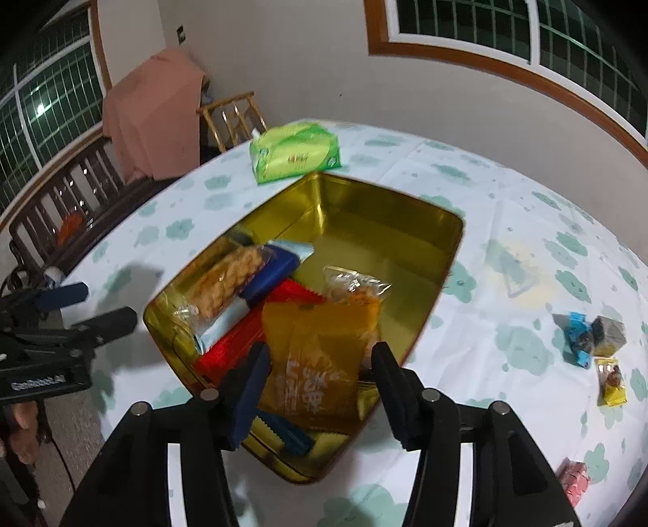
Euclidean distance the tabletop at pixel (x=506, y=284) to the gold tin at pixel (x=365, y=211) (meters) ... 0.172
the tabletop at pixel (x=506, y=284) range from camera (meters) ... 0.199
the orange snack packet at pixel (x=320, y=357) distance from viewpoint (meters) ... 0.106
